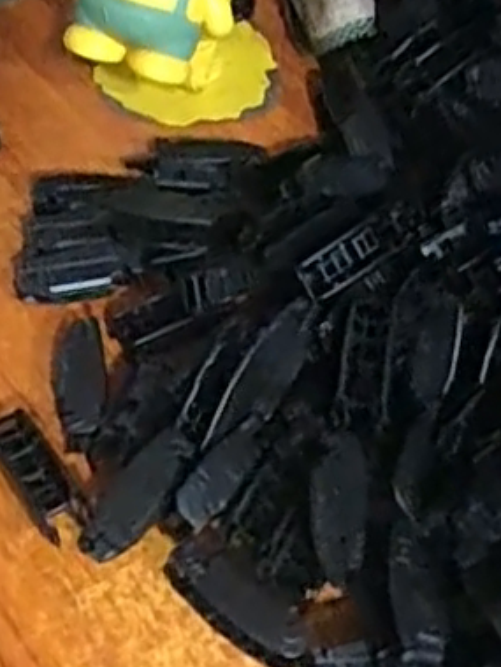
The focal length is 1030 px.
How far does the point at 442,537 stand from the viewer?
0.32m

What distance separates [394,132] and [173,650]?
227 millimetres

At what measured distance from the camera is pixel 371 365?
35.8cm

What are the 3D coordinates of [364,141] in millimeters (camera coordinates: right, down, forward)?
(48, -82, 438)

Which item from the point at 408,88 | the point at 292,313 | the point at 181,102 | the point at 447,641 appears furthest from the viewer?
the point at 181,102

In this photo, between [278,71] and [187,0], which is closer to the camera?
[187,0]

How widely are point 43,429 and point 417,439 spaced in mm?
126

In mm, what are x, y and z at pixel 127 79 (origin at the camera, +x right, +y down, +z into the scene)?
(-58, -120, 478)

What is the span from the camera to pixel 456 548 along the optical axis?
31.9 centimetres

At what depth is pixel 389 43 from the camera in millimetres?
453

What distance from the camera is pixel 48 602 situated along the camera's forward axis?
1.072ft

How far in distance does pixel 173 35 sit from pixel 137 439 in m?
0.16

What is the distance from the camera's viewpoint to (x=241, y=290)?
385 mm

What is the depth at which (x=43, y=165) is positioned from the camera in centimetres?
43.4

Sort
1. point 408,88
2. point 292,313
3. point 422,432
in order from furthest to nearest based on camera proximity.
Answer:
point 408,88, point 292,313, point 422,432

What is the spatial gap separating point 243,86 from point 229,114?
0.02 metres

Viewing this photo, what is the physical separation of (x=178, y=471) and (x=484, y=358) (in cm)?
10.8

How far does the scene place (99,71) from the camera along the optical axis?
1.568 feet

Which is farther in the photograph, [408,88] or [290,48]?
[290,48]

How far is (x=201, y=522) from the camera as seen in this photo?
1.118 ft

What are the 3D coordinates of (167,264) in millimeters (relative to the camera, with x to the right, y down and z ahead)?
(-32, -27, 397)

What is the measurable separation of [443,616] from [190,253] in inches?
6.40
